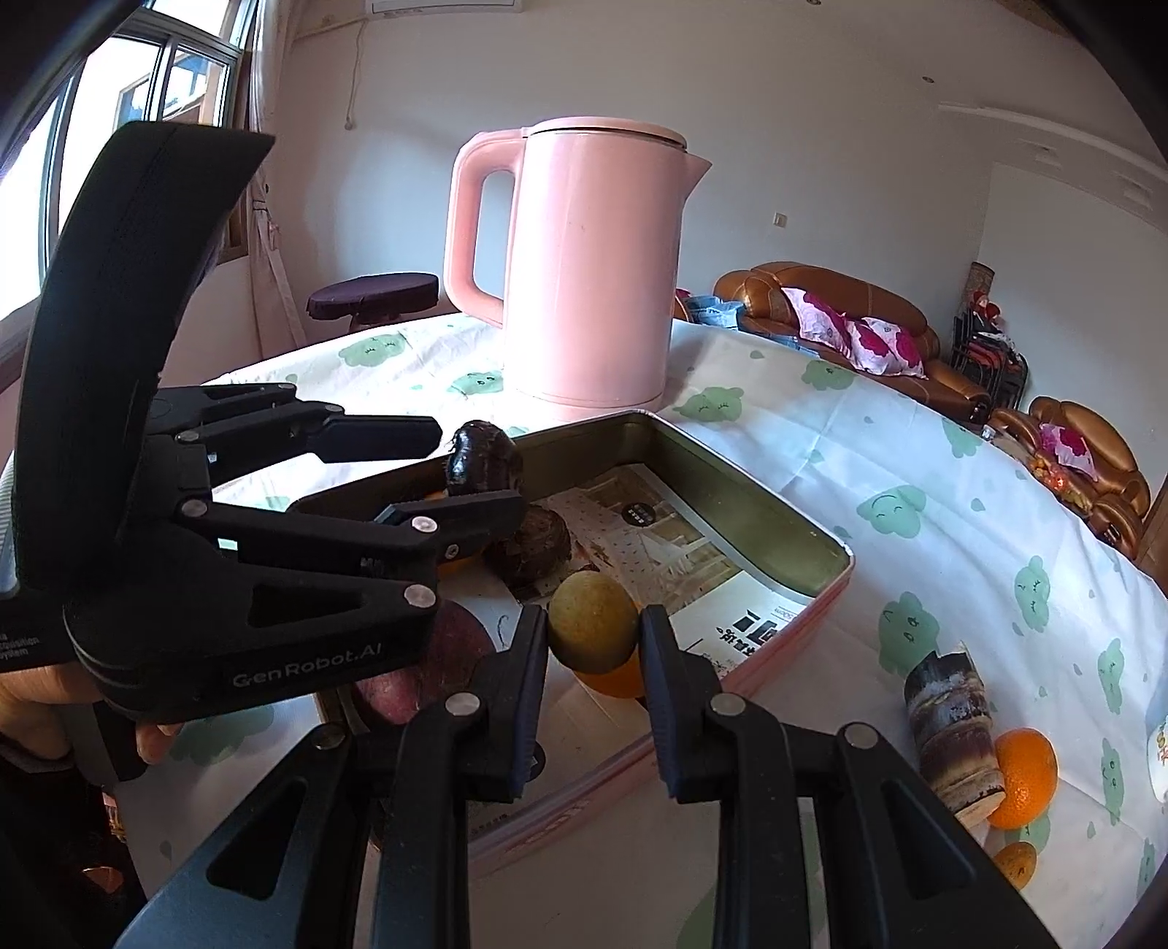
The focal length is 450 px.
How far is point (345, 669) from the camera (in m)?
0.07
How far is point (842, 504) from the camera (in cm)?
27.9
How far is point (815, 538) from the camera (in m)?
0.18
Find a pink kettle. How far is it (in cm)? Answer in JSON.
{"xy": [602, 189], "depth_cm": 23.8}
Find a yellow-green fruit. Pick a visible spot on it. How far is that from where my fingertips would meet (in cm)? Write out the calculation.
Where the fingertips would meet: pixel (593, 626), depth ≈ 12.9 cm
Yellow-green fruit: pixel (590, 611), depth ≈ 11.1 cm
Forward = object depth - fingertip depth = 11.1 - 12.9 = -1.8 cm
Right of the fingertips ≈ -0.1 cm
Down from the fingertips ≈ -0.9 cm
Distance = √(forward² + right² + down²) = √((-1.8)² + (-0.1)² + (-0.9)²) = 2.0 cm
